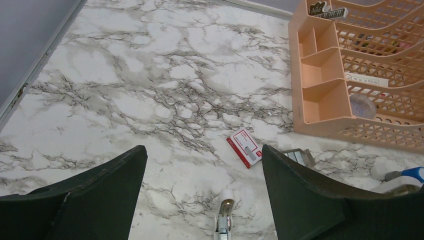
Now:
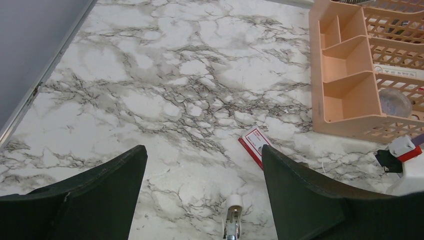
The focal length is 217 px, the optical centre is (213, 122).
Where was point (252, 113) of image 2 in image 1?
[239, 115]
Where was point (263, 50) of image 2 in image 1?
[247, 57]
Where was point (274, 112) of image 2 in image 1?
[259, 115]
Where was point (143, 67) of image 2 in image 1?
[134, 71]
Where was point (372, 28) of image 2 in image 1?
[343, 40]
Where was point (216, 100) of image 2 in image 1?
[205, 103]
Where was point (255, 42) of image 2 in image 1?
[240, 49]
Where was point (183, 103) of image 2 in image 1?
[174, 106]
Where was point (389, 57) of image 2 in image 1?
[357, 66]
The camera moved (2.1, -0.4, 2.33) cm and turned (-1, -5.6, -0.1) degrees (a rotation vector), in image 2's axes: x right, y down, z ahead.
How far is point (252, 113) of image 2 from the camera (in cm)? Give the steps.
Same point in image 1: (239, 115)
Lens distortion: small
With the camera's turn undone = (239, 115) rotated by (1, 5.6, 0.1) degrees = (261, 111)
Parallax in x = 261 - 252 = 9 px, too small to triangulate
Estimated depth ~ 40.6 cm
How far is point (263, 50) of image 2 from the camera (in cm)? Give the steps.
Same point in image 1: (247, 57)
Lens distortion: small
With the camera's turn undone = (247, 57) rotated by (1, 5.6, 0.1) degrees = (270, 52)
Parallax in x = 270 - 263 = 7 px, too small to triangulate
Estimated depth ~ 47.0 cm
